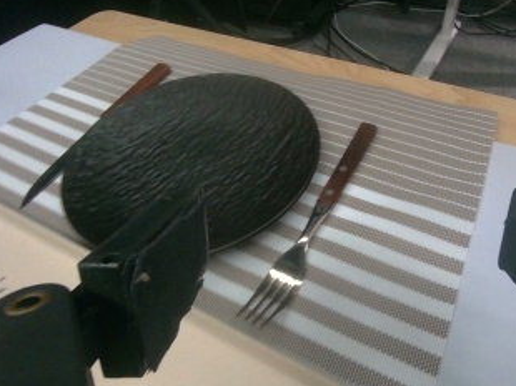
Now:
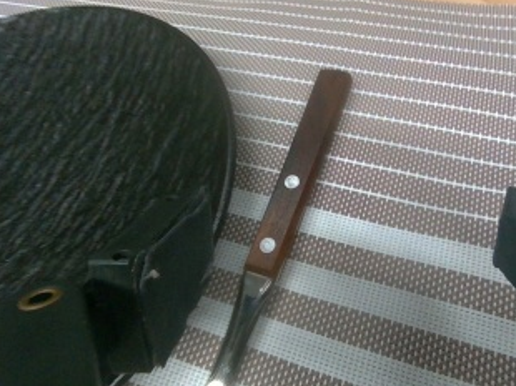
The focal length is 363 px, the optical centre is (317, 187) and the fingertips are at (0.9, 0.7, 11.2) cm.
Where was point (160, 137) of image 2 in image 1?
[279, 141]
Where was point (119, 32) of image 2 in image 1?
[259, 90]
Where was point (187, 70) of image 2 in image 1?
[296, 112]
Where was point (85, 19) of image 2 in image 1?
[242, 81]
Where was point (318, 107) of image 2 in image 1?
[359, 140]
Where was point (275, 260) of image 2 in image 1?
[332, 200]
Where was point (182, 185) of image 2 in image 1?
[291, 161]
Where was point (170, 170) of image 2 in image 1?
[284, 155]
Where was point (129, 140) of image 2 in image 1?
[261, 140]
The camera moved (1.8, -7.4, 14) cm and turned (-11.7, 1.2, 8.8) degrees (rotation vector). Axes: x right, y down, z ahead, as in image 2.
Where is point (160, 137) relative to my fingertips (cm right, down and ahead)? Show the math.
In image 1: (279, 141)
Lens distortion: small
Without the rotation = (279, 141) rotated by (11.7, -1.2, -8.8) degrees = (257, 70)
Parallax in x = 257 − 160 = 97 px
Pixels from centre = 257 − 317 = -60 px
Depth = (focal length × move right − pixels from centre × move ahead) / parallax = (363 × 1.8 − (-60) × 14) / 97 = (653.4 − (-840)) / 97 = 1493.4 / 97 = 15.4 cm
Right of the camera = (x − centre x) × depth / focal length = (160 − 317) × 15.4 / 363 = -6.7 cm
Down from the camera = (y − centre y) × depth / focal length = (137 − 187) × 15.4 / 363 = -2.1 cm
Offset = (right, down, depth) − fingertips = (-6.7, -2.1, 15.4) − (0.9, 0.7, 11.2) = (-7.6, -2.8, 4.2) cm
Would closing now pinch that exact spot? no
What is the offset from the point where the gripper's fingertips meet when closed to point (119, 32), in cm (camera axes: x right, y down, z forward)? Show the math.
In image 1: (259, 90)
Lens distortion: small
Without the rotation = (259, 90) rotated by (11.7, -1.2, -8.8) degrees = (225, 16)
Parallax in x = 225 − 119 = 106 px
Pixels from centre = 225 − 317 = -92 px
Depth = (focal length × move right − pixels from centre × move ahead) / parallax = (363 × 1.8 − (-92) × 14) / 106 = (653.4 − (-1288)) / 106 = 1941.4 / 106 = 18.3 cm
Right of the camera = (x − centre x) × depth / focal length = (119 − 317) × 18.3 / 363 = -10.0 cm
Down from the camera = (y − centre y) × depth / focal length = (32 − 187) × 18.3 / 363 = -7.8 cm
Offset = (right, down, depth) − fingertips = (-10.0, -7.8, 18.3) − (0.9, 0.7, 11.2) = (-10.9, -8.5, 7.1) cm
Would closing now pinch that exact spot? no
